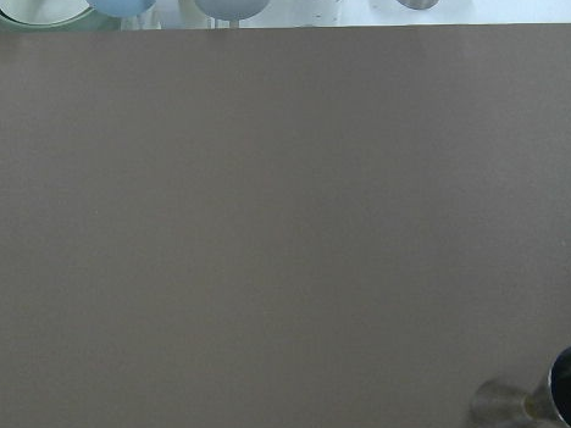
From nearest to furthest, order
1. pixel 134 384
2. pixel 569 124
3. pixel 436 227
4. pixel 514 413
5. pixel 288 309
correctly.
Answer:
pixel 514 413 < pixel 134 384 < pixel 288 309 < pixel 436 227 < pixel 569 124

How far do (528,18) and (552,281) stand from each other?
0.376m

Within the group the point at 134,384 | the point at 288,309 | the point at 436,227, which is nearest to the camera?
the point at 134,384

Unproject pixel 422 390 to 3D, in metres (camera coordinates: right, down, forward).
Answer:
(0.089, 0.115, 0.371)

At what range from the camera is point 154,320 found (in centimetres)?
38.5

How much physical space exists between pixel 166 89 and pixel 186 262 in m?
0.153

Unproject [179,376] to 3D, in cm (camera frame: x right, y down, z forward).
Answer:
(-6.9, 10.6, 37.0)

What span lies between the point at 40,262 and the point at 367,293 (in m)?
0.231

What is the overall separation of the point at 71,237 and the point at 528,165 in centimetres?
35.2

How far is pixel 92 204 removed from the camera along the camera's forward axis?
420 millimetres

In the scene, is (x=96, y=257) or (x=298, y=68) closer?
(x=96, y=257)

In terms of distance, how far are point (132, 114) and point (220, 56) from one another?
9.0cm

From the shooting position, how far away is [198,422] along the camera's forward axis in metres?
0.358

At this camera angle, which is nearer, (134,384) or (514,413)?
(514,413)

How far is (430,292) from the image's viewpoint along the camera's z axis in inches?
15.73

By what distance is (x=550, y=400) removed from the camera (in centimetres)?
26.3

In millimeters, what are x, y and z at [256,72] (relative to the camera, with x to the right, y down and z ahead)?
(-24, -119, 476)

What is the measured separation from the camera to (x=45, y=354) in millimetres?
373

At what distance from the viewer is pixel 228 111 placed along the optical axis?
0.459 m

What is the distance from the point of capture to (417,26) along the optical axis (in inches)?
19.82

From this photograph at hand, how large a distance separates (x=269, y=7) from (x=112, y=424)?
0.403 metres

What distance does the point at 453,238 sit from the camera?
0.418m

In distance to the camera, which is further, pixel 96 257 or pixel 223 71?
pixel 223 71
